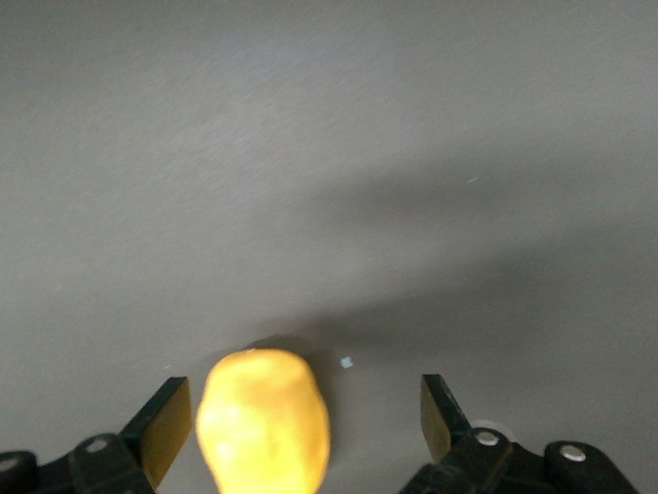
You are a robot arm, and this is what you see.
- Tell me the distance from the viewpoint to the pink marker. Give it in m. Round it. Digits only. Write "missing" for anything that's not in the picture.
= missing
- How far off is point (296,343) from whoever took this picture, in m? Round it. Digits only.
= 0.23
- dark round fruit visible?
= No
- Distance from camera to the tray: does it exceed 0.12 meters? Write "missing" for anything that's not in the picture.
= missing
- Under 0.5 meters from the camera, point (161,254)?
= Yes
